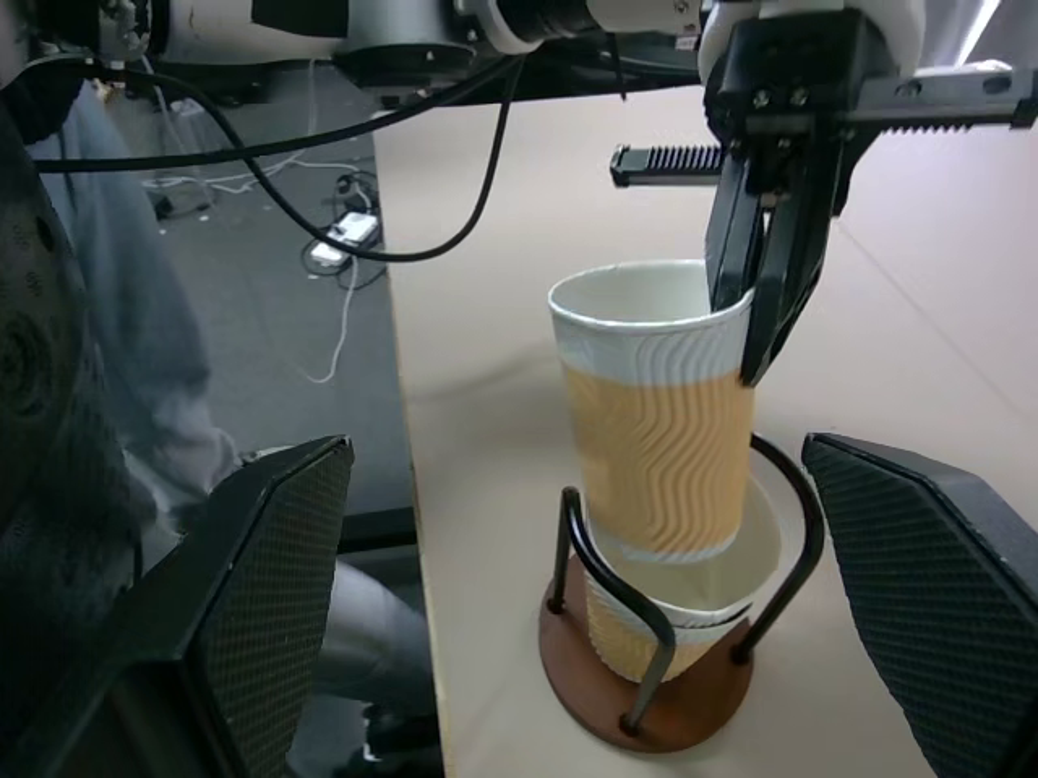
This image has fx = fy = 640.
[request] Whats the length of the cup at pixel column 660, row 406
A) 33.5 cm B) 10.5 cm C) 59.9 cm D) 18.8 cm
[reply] B
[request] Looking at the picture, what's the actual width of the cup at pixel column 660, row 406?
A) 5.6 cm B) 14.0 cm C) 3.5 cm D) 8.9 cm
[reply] A
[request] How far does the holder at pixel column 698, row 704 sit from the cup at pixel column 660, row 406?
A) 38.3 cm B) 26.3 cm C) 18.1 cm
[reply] C
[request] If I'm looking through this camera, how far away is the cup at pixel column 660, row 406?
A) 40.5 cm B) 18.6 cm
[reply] B
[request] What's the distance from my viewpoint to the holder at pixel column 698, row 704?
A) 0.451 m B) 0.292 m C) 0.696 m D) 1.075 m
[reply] B
